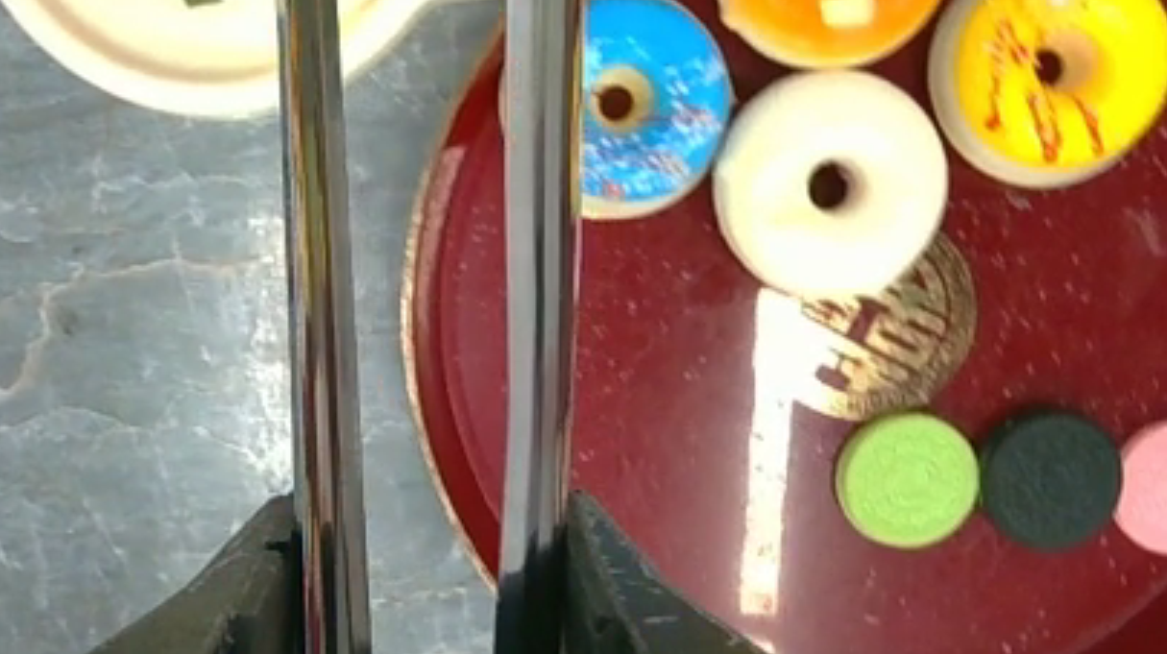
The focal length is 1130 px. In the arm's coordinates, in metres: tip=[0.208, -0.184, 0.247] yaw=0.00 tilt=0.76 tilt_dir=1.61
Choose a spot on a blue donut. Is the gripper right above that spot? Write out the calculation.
Blue donut: pixel (655, 79)
Where the gripper would land: (462, 366)
Error right in the picture ≈ 0.058 m
Error up in the picture ≈ 0.089 m
Picture right, in the arm's axes = (cos(yaw), sin(yaw)) = (cos(0.00), sin(0.00)) = (1.000, 0.000)
Picture up, in the arm's axes = (-sin(yaw), cos(yaw)) = (0.000, 1.000)
Move = error right × picture right + error up × picture up = 0.058 × (1.000, 0.000) + 0.089 × (0.000, 1.000) = (0.058, 0.089) m
Target = tip + move = (0.208, -0.184) + (0.058, 0.089) = (0.266, -0.095) m
Distance to move = √(0.058² + 0.089²) = 0.106 m
Lined up (within 0.02 m)? 0.106 ≥ 0.02, so no
